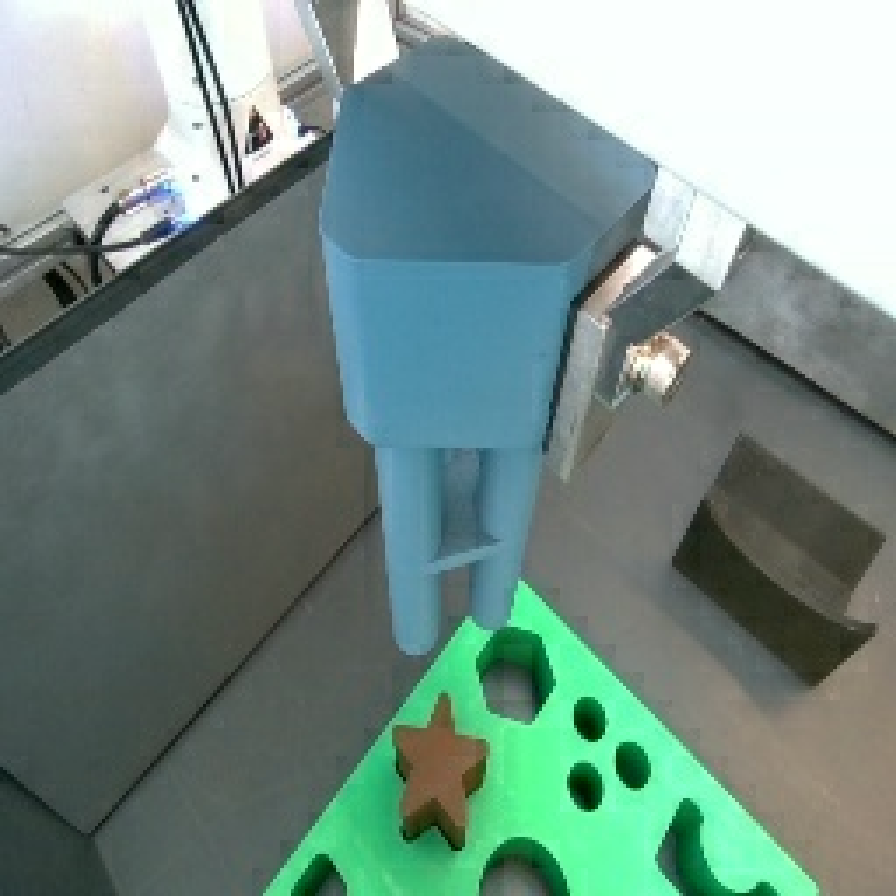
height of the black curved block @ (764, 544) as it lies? Its top is 6.5 centimetres up.
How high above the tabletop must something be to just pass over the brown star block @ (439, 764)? It reaches 10.0 centimetres.
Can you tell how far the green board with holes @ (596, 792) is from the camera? Roughly 34.8 centimetres.
